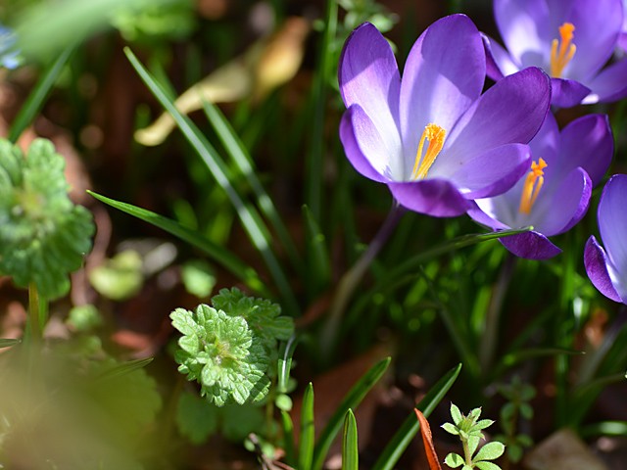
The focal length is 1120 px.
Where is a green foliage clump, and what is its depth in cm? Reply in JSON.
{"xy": [230, 346], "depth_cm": 25.0}
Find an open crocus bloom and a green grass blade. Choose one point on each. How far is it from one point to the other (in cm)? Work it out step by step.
Open crocus bloom: at (437, 117), depth ≈ 27.5 cm
Green grass blade: at (224, 183), depth ≈ 30.8 cm
Offset in the image plane ≈ 5.7 cm
Depth offset = 30.8 - 27.5 = 3.3 cm
Distance = sqrt(offset in the image plane^2 + depth offset^2) = sqrt(5.7^2 + 3.3^2) = 6.6 cm
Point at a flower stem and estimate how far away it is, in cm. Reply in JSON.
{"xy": [357, 277], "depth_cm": 29.3}
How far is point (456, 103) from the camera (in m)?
0.27
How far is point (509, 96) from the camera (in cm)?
26.1
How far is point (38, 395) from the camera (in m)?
0.27
